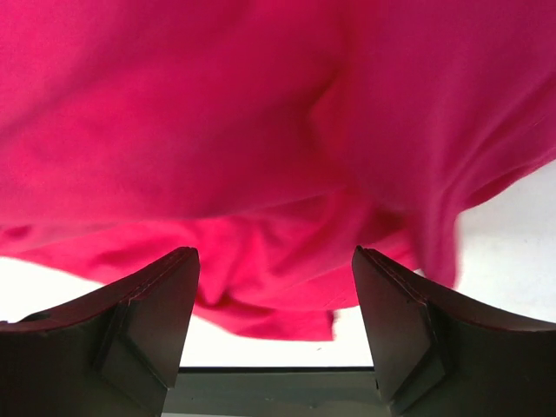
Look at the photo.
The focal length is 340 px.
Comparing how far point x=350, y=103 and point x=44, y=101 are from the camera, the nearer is point x=350, y=103.
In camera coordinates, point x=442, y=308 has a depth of 0.078 meters.
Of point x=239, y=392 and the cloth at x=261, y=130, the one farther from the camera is point x=239, y=392.
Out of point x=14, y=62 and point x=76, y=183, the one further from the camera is point x=76, y=183.
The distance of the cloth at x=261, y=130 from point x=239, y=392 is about 0.334 meters.
